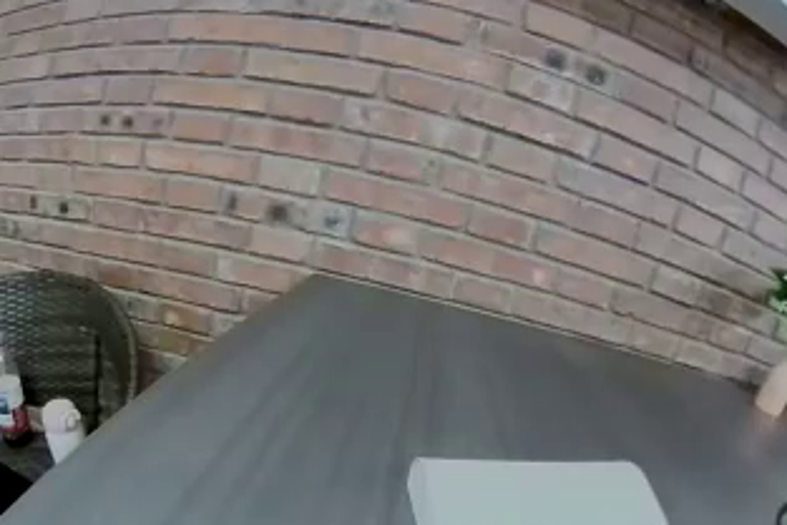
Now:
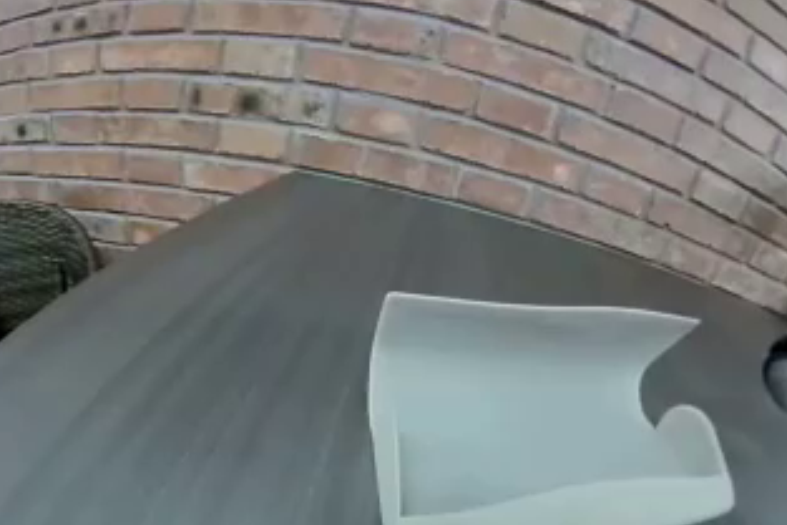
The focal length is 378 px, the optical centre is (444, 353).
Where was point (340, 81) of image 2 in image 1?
[357, 200]
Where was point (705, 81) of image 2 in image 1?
[658, 191]
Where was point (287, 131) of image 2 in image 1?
[311, 239]
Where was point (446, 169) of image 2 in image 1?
[443, 274]
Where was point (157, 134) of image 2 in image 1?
[193, 230]
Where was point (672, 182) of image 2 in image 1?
[633, 278]
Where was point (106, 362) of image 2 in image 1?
[214, 434]
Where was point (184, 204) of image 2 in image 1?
[215, 294]
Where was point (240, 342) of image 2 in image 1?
[308, 423]
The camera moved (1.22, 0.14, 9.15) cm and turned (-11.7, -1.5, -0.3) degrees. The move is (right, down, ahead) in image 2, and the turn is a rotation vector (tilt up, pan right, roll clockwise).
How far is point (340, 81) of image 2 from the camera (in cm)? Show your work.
Same point in image 1: (357, 200)
Lens distortion: too large to triangulate
Estimated depth ≈ 43.8 cm
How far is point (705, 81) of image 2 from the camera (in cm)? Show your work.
Same point in image 1: (658, 191)
Lens distortion: too large to triangulate
Estimated depth ≈ 41.6 cm
